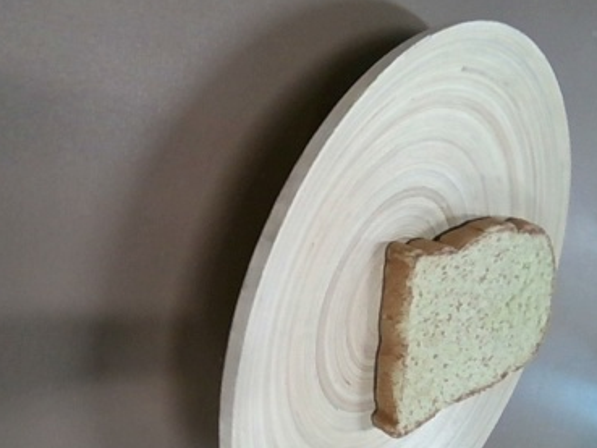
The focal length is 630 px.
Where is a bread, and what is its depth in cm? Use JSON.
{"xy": [466, 293], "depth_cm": 36.8}
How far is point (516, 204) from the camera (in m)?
0.402
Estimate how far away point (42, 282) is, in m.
0.221
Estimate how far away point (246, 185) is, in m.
0.277
